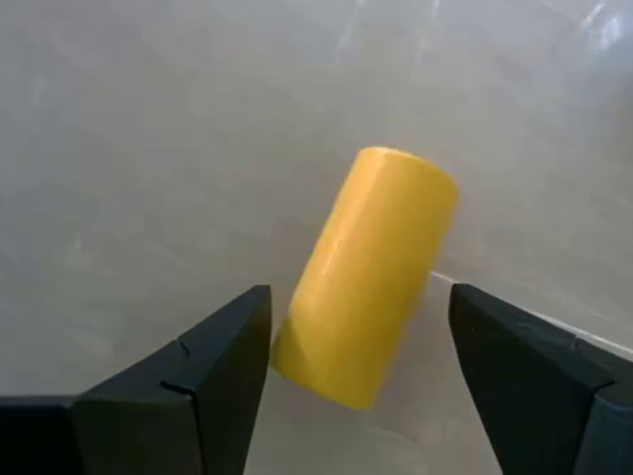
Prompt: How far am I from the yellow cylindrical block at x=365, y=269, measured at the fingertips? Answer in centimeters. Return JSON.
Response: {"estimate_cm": 1.6}

